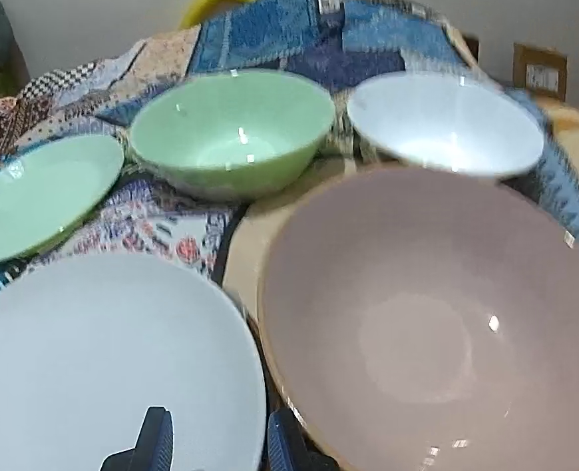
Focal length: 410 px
The offset in depth of the surface at (88, 83) relative to the surface at (34, 356) is 53.2 cm.
Of the surface at (117, 434) and the surface at (56, 22), nearest the camera position is the surface at (117, 434).
Comparing the surface at (121, 40) with the surface at (395, 423), the nearer to the camera is the surface at (395, 423).
As far as I can tell, the surface at (552, 468) is 10.6 cm from the camera.
The segment joining the surface at (88, 83) and the surface at (395, 423) has a length of 80.1 cm.
The 3D distance between the surface at (34, 356) and the surface at (56, 22) comes to 174.5 cm.
